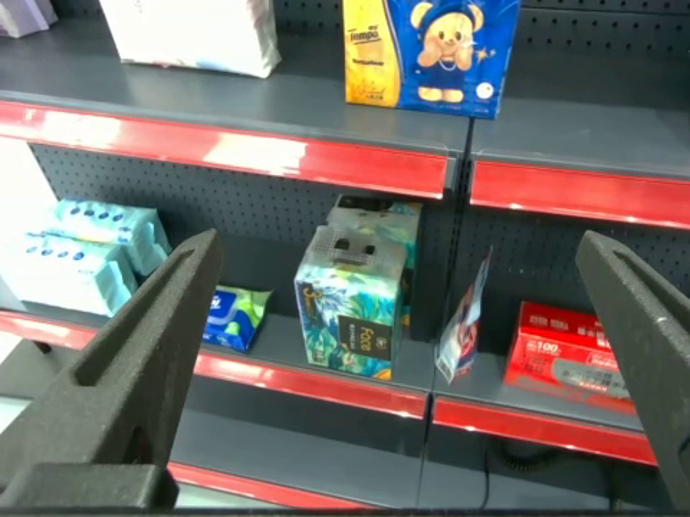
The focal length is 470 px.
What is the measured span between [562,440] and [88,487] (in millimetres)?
727

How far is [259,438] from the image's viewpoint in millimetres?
1020

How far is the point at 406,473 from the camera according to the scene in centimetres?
95.1

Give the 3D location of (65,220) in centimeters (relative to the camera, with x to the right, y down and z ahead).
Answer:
(-50.7, -6.9, 88.7)

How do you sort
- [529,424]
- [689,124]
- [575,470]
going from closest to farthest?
1. [689,124]
2. [529,424]
3. [575,470]

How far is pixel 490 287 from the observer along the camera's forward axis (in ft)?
2.755

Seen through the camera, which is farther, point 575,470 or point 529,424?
point 575,470

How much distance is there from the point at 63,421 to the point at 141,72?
24.01 inches

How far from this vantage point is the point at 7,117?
54.9 cm

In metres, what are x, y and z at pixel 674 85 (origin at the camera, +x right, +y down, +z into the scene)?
(0.384, -0.201, 0.530)

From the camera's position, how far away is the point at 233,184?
891 millimetres

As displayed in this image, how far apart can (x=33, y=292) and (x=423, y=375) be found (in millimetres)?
694

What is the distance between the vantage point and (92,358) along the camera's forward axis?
0.279 feet

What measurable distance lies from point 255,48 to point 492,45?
0.877 feet

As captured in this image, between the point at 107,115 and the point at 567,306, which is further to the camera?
the point at 567,306

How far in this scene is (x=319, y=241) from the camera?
0.652m

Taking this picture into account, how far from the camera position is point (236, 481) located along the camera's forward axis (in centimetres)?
97.0

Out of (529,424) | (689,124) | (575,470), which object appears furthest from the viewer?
(575,470)

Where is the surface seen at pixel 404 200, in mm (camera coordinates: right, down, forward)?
(97, -92, 748)

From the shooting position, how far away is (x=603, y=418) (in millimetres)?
646

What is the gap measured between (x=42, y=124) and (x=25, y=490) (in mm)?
589

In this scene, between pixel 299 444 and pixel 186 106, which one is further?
pixel 299 444

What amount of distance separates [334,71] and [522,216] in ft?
1.267
